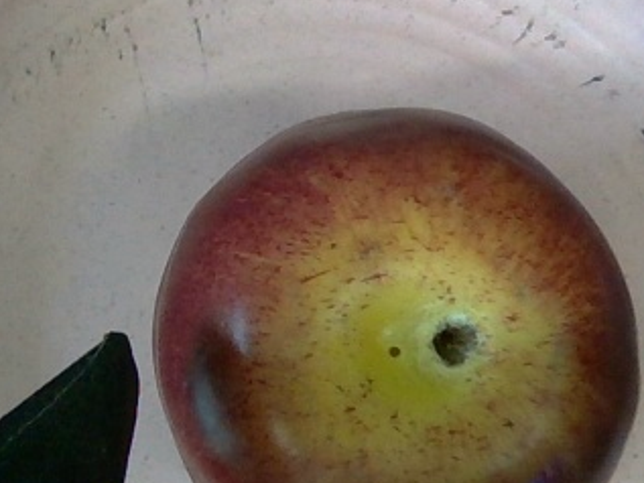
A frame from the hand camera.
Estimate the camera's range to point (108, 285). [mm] Approx. 180 mm.
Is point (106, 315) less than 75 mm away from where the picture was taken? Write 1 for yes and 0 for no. 0
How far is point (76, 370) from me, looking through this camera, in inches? Approx. 3.7 in.
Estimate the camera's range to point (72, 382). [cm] Approx. 9.2 cm.
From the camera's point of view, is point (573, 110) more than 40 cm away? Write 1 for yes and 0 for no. 0
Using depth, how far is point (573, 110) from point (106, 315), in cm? Approx. 12.0 cm.
